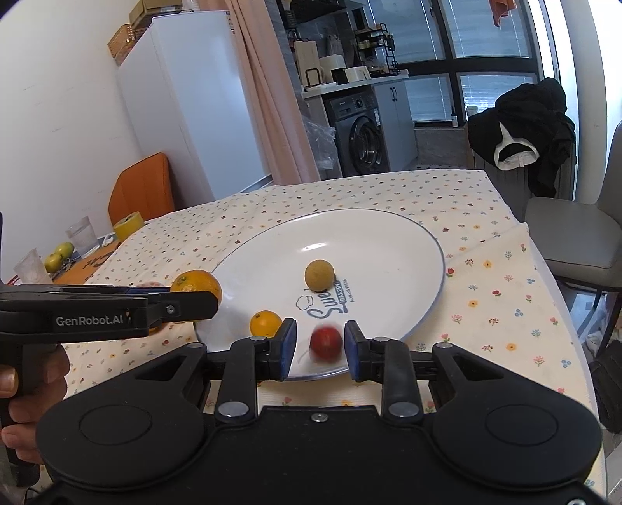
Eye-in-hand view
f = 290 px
If both were identical tools, which would look smaller to this wrist camera, the yellow-green small fruit near (x=320, y=272) or the red cherry near (x=327, y=342)? the yellow-green small fruit
Which direction should the yellow-green small fruit near (x=320, y=272) be pushed, away from the camera or toward the camera, so it ends up the same distance from the lens as the red cherry near (x=327, y=342)? toward the camera
